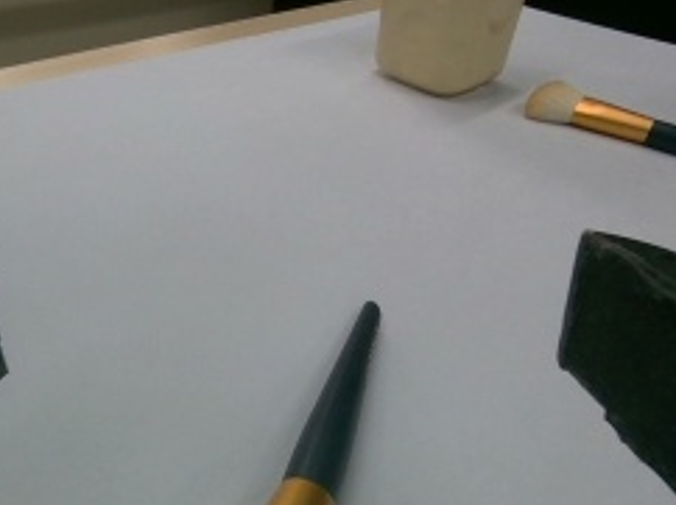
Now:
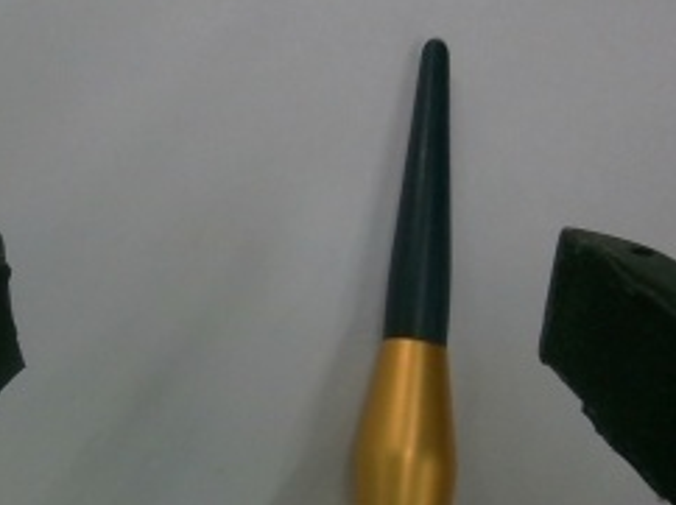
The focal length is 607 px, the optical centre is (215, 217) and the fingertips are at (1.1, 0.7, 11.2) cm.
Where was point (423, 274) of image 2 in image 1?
[327, 422]
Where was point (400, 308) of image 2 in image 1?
[304, 453]
